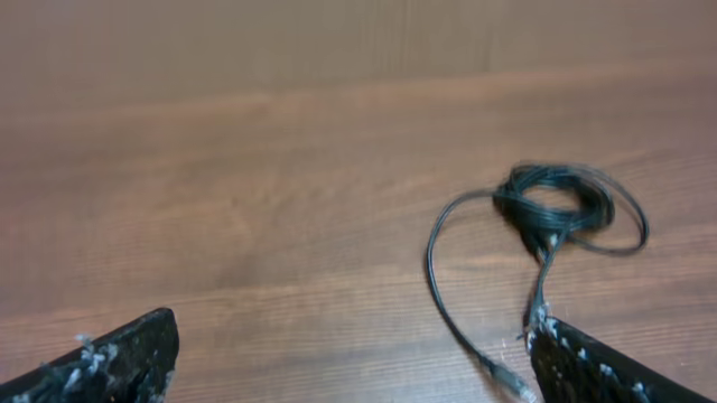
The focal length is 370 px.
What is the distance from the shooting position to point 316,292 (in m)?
0.33

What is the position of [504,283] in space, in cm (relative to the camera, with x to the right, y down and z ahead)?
(13.0, 7.3, 32.5)

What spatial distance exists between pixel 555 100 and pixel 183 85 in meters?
0.58

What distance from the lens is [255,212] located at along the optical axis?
400mm

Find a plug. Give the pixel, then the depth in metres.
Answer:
(512, 384), 0.264 metres

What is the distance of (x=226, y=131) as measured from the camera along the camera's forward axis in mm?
517

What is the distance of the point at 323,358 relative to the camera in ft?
0.93

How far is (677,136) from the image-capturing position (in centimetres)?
47.3

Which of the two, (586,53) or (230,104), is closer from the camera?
(230,104)

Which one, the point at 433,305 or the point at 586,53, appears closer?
the point at 433,305

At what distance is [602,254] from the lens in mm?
343

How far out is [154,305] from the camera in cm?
32.1

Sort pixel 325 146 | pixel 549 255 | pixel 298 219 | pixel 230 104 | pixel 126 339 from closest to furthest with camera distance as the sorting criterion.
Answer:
1. pixel 126 339
2. pixel 549 255
3. pixel 298 219
4. pixel 325 146
5. pixel 230 104

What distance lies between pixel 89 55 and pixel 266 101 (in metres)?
0.26

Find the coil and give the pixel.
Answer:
[562, 202]

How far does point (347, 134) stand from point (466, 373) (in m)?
0.33

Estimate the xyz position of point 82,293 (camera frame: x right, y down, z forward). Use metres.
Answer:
(-0.256, 0.085, 0.332)

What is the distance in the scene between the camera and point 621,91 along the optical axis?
561mm

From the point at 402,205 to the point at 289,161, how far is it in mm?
158
